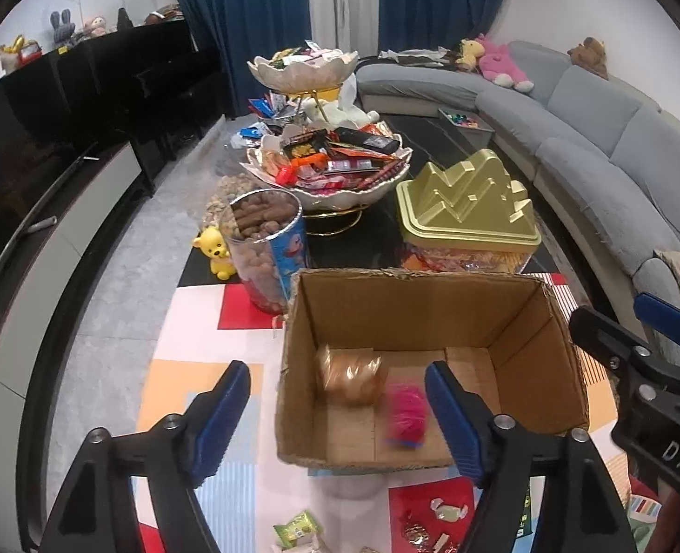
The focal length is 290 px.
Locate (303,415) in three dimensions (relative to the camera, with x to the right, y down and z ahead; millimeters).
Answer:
(-31, 119, 223)

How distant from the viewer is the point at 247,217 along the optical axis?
1.101 feet

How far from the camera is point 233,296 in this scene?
0.407m

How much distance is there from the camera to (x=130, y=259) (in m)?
1.066

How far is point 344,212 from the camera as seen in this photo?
1.360 ft

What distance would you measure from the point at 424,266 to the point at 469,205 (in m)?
0.106

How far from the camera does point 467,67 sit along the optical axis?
1614mm

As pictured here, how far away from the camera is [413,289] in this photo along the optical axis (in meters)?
0.240

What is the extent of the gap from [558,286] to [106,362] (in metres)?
1.317

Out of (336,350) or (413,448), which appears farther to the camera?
(336,350)

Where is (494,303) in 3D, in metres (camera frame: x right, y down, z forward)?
(0.151, 0.025, 0.251)

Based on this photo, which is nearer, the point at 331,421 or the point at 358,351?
the point at 331,421

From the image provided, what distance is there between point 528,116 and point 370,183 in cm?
128.5

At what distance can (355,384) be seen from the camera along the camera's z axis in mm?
278

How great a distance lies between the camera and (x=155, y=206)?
4.339ft

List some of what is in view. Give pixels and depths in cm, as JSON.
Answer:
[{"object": "green packet", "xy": [297, 530], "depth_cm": 20.1}, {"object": "blurred pink snack", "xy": [404, 414], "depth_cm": 26.6}, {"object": "open cardboard box", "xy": [541, 346], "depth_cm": 22.0}, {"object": "gold-lidded tin", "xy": [467, 211], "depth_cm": 32.3}, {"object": "wrapped brown bun", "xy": [350, 379], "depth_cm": 27.9}]

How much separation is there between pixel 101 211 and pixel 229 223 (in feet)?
3.901

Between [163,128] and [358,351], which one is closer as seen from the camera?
[358,351]
